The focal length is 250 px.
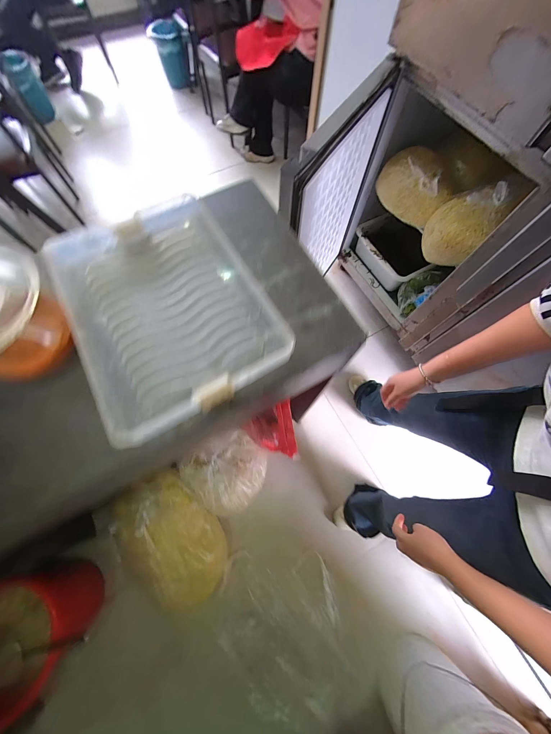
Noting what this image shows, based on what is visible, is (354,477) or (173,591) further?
(354,477)

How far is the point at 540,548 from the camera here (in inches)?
14.53

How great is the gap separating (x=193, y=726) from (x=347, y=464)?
104.6 centimetres

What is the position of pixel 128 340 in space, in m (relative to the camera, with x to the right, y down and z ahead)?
(-0.192, -0.035, 0.327)

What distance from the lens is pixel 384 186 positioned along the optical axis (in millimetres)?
923

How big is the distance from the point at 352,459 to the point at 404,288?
0.79 metres

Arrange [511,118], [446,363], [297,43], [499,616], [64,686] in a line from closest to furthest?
[499,616], [446,363], [511,118], [64,686], [297,43]

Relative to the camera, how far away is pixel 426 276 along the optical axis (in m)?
1.06

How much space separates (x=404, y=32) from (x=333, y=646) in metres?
1.75

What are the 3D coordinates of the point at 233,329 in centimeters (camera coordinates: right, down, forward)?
(-5.7, -5.2, 34.0)

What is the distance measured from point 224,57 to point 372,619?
9.123 ft

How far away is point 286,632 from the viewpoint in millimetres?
845

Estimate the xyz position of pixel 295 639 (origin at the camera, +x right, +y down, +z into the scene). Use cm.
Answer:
(6.8, 91.1, 83.4)

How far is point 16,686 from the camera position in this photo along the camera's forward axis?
673 mm

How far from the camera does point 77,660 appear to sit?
89.4cm

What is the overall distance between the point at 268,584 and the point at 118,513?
0.59 m

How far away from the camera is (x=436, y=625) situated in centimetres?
90.5

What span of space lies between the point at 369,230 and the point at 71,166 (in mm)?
2091

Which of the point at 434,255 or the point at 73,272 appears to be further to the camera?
the point at 434,255

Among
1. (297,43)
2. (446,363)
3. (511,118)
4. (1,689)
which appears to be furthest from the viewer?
(297,43)

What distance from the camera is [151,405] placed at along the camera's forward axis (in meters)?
0.30

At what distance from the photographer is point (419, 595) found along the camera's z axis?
93.8 cm

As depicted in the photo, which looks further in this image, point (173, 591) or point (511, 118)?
point (173, 591)
